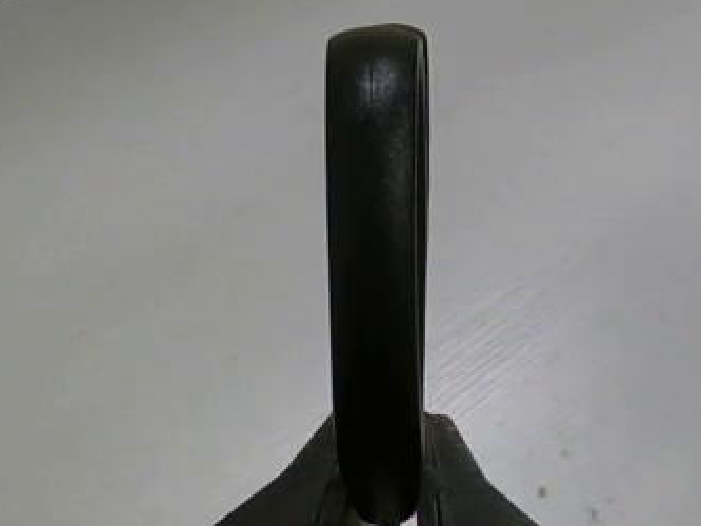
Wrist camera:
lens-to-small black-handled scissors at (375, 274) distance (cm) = 9.8
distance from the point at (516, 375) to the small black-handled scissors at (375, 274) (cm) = 34.2
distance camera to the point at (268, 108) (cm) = 53.9
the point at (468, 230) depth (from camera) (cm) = 48.1
